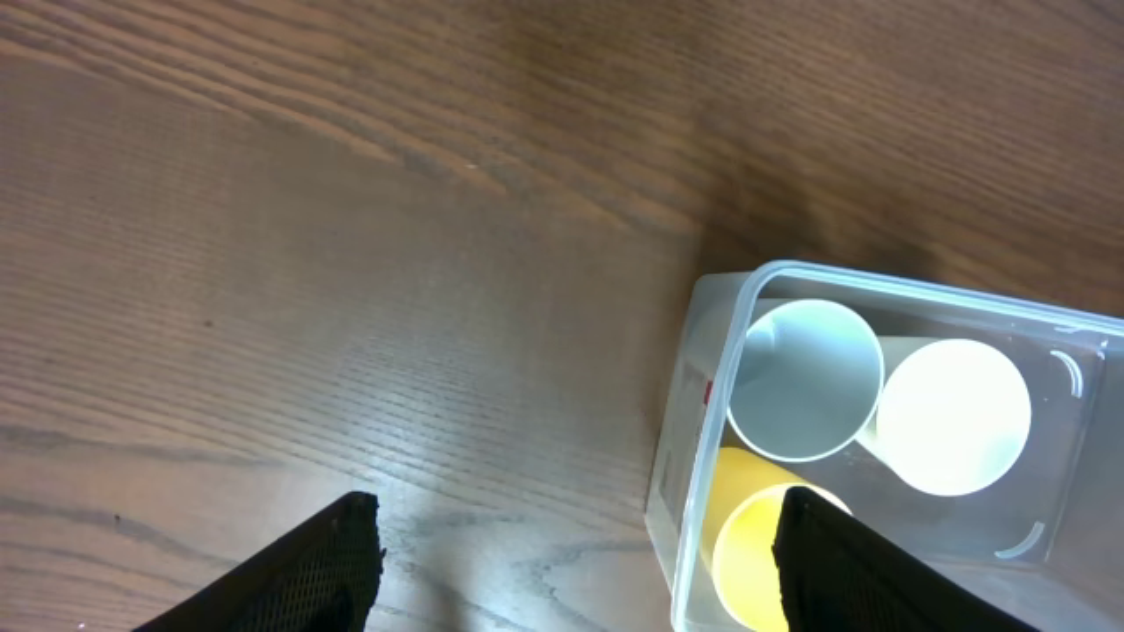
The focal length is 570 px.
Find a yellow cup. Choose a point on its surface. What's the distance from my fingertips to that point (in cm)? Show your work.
Where the fingertips would meet: pixel (560, 518), depth ≈ 9.5 cm
Yellow cup: pixel (750, 485), depth ≈ 27.6 cm
Ahead = object depth − fingertip depth = 27.6 − 9.5 = 18.1 cm
Right of the fingertips ≈ 9.0 cm
Down from the fingertips ≈ 4.8 cm
Straight-line distance = √(ahead² + right² + down²) = √(18.1² + 9.0² + 4.8²) = 20.8 cm
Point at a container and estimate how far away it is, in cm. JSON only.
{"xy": [1021, 538], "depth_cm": 39.4}
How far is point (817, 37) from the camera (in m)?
0.330
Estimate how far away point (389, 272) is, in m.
0.319
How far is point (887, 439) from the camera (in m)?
0.276
